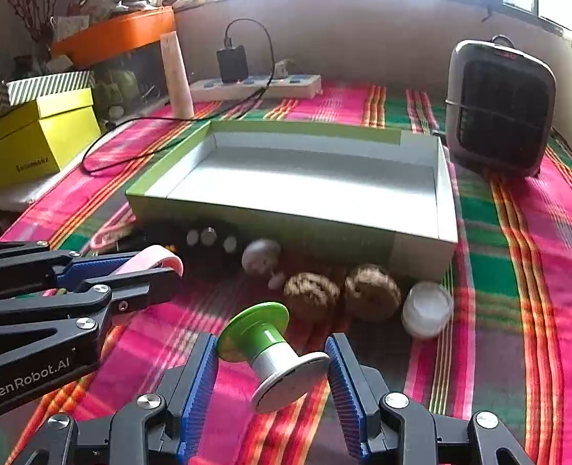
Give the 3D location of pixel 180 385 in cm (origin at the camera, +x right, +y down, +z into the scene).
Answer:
(-3.0, 4.3, 7.8)

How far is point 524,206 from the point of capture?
0.236 m

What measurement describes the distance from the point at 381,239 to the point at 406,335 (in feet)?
0.185

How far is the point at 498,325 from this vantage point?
152mm

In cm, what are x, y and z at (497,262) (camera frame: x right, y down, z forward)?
(15.5, 1.8, 18.9)

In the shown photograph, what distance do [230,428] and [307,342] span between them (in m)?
0.061

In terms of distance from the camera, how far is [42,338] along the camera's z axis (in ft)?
0.244

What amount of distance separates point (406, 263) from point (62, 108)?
1.735 ft

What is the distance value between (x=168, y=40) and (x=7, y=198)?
37.0 centimetres

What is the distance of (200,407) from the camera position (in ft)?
0.252

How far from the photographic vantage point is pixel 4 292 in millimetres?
102

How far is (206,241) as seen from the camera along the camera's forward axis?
0.195 meters

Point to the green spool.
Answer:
(271,354)

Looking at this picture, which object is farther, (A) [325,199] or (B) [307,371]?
(A) [325,199]

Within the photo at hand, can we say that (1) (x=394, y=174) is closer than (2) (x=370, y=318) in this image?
No

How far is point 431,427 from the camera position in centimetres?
6.0

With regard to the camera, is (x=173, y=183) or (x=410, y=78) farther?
(x=410, y=78)

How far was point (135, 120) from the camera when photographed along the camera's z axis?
50.6cm
